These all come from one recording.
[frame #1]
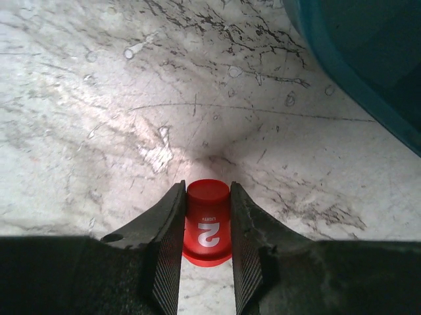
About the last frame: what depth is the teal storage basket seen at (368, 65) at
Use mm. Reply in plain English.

The teal storage basket seen at (368, 65) appears at a camera distance of 134 mm.

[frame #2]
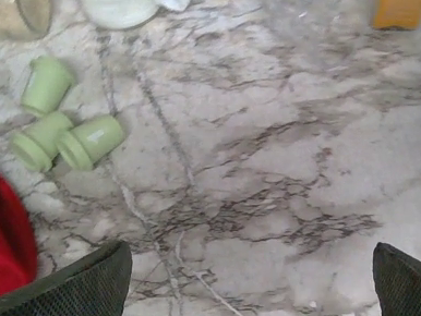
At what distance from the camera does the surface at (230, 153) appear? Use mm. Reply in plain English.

The camera sees the surface at (230, 153) at a depth of 336 mm.

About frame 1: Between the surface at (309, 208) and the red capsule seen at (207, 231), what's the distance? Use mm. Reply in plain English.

Taking depth into account, the surface at (309, 208) and the red capsule seen at (207, 231) are 94 mm apart.

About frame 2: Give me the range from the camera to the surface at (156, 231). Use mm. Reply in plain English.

The surface at (156, 231) lies at roughly 310 mm from the camera.

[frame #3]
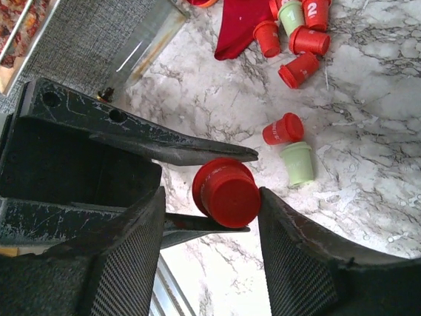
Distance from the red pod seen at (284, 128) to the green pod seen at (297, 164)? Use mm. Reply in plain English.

The estimated distance from the red pod seen at (284, 128) to the green pod seen at (297, 164) is 46 mm.

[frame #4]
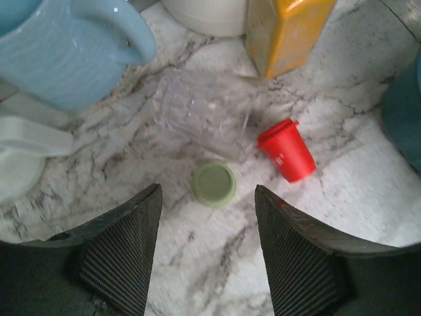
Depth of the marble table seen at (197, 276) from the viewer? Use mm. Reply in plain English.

The estimated depth of the marble table seen at (197, 276) from the camera is 200 mm.

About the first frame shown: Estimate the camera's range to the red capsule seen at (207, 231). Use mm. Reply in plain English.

Measured from the camera, the red capsule seen at (207, 231) is 132 mm away.

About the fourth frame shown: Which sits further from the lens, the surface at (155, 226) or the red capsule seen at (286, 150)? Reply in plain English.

When the red capsule seen at (286, 150) and the surface at (155, 226) are compared by camera distance, the farther is the red capsule seen at (286, 150).

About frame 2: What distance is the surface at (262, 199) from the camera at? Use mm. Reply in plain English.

The scene depth at the surface at (262, 199) is 311 mm.

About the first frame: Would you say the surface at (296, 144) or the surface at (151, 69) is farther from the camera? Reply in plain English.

Of the two, the surface at (296, 144) and the surface at (151, 69), the farther is the surface at (296, 144).

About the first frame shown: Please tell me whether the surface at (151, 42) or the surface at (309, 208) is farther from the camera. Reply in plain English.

From the camera's viewpoint, the farther of the surface at (151, 42) and the surface at (309, 208) is the surface at (309, 208).

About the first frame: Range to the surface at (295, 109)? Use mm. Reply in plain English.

The camera is separated from the surface at (295, 109) by 151 mm.

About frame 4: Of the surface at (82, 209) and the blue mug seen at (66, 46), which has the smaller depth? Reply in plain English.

The nearer to the camera, of the surface at (82, 209) and the blue mug seen at (66, 46), is the blue mug seen at (66, 46).

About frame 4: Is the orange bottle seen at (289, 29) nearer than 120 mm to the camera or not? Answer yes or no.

No.

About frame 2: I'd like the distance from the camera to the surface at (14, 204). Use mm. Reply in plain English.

The depth of the surface at (14, 204) is 326 mm.

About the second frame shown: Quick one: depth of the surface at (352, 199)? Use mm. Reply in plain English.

Relative to the camera, the surface at (352, 199) sits at a depth of 301 mm.

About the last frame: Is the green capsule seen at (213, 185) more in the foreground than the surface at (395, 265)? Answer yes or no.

No.

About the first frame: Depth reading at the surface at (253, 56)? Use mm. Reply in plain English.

From the lens, the surface at (253, 56) is about 136 mm away.

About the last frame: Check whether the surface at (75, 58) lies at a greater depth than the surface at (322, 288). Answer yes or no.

Yes.

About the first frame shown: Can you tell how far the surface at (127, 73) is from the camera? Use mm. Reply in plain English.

The photo places the surface at (127, 73) at a depth of 141 mm.

